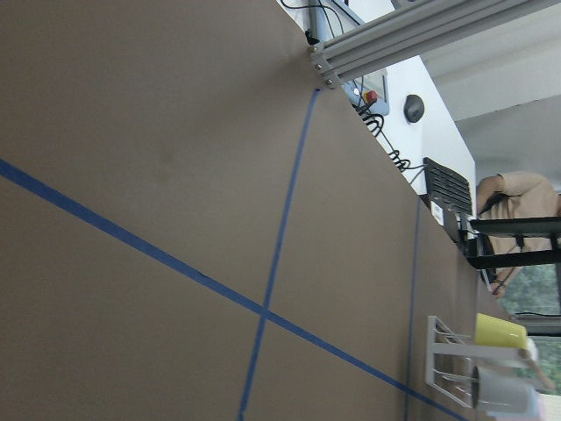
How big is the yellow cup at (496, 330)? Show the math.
True span ≈ 8.6 cm
Opposite edges: (476, 328), (525, 333)
Apparent span = √((525 - 476)² + (333 - 328)²) = 49 px
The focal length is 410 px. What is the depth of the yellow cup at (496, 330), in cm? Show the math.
Distance from the camera = focal length · true span / apparent span = 410 · 8.6 / 49 = 72.0 cm
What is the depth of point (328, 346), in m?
0.544
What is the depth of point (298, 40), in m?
0.592
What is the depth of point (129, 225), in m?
0.345
